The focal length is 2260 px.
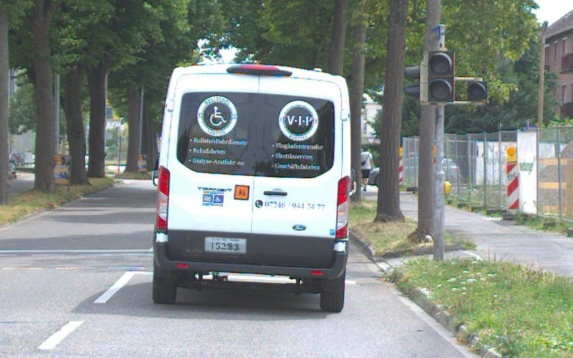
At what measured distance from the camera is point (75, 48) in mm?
63771

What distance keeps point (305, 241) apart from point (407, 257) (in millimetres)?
13561

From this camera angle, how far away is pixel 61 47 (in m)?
63.3

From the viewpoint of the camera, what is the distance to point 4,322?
20.9 meters

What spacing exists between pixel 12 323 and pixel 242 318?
9.37ft

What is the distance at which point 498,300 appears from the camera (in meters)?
24.2

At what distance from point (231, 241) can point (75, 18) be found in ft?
138

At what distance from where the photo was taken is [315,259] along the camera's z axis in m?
22.1

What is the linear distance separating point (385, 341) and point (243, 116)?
2.88 m

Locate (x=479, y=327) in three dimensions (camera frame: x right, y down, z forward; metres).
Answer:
(1.81, 1.39, 21.17)

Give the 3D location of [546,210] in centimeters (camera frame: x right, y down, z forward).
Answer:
(560, 68, 4867)

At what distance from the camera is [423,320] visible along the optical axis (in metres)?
23.9

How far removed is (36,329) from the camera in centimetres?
2000

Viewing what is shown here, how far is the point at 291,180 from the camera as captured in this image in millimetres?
22231

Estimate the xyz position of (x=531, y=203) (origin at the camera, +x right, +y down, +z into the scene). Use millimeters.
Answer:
(5434, 533, 50049)

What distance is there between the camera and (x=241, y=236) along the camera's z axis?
22119mm

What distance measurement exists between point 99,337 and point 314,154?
3802 millimetres
